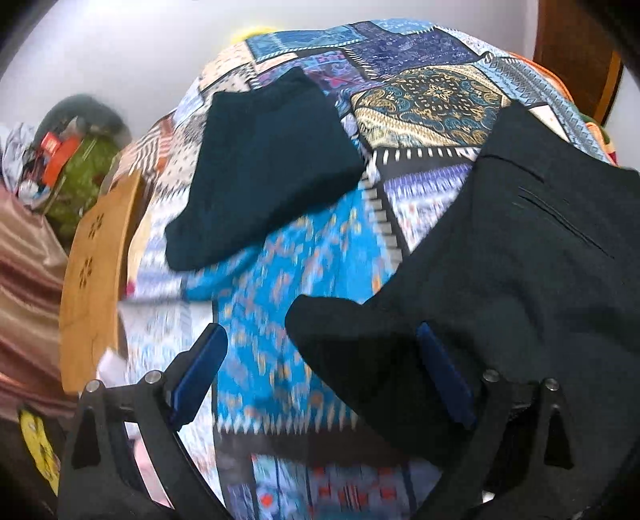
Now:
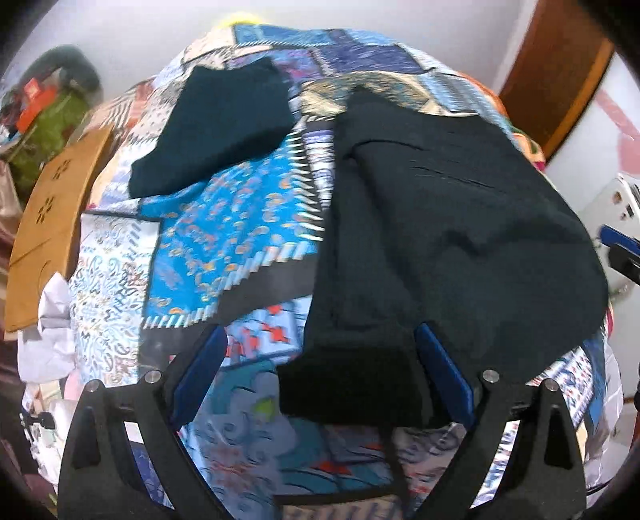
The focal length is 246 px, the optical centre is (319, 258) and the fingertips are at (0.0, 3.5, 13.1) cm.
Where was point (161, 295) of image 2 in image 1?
[230, 390]
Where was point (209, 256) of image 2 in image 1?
[282, 353]
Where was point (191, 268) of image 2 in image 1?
[261, 364]
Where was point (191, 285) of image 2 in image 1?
[265, 383]
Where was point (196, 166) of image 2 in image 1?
[243, 229]
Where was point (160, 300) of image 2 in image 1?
[230, 395]
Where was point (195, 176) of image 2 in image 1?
[244, 240]
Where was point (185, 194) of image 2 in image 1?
[236, 267]
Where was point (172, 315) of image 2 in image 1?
[248, 416]
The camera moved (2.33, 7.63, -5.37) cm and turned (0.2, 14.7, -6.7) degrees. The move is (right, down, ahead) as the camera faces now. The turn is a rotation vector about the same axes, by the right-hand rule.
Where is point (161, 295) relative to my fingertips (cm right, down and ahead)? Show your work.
Same point in image 1: (230, 390)
Lens distortion: too large to triangulate
Estimated depth ~ 22.4 cm
Right of the camera ~ -17.2 cm
Down from the camera ~ 4.0 cm
From the fingertips = (right, down, depth) - fingertips = (-17.2, 4.0, 22.4) - (0.0, 3.5, 13.1) = (-17.2, 0.5, 9.3) cm
If I closed now, would that point be between the fingertips? no
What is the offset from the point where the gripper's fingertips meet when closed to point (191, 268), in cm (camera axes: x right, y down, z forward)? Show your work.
Same point in image 1: (261, 364)
Lens distortion: too large to triangulate
Estimated depth ~ 23.8 cm
Right of the camera ~ -13.7 cm
Down from the camera ~ 1.1 cm
From the fingertips = (right, down, depth) - fingertips = (-13.7, 1.1, 23.8) - (0.0, 3.5, 13.1) = (-13.7, -2.4, 10.7) cm
If I closed now, would that point be between the fingertips? no
